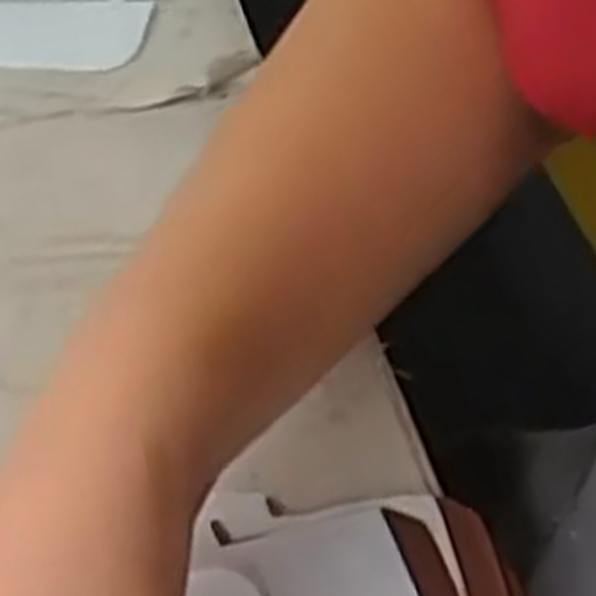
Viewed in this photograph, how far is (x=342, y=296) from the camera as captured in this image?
31.4 centimetres

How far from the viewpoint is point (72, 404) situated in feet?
0.854

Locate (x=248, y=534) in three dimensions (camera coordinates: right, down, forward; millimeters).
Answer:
(-13, 60, 331)

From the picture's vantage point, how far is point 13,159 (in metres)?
0.416

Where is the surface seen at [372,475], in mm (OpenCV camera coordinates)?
(19, 47, 352)

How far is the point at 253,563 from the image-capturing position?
32.3 cm

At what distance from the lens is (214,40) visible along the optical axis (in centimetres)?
45.4

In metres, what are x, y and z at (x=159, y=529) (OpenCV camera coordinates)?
(-0.027, 0.044, 0.251)

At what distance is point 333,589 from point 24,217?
158 mm

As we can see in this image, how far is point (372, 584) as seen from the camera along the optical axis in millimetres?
322

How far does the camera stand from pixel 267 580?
32.0cm

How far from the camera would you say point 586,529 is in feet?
0.935

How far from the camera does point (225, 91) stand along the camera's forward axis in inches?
17.17
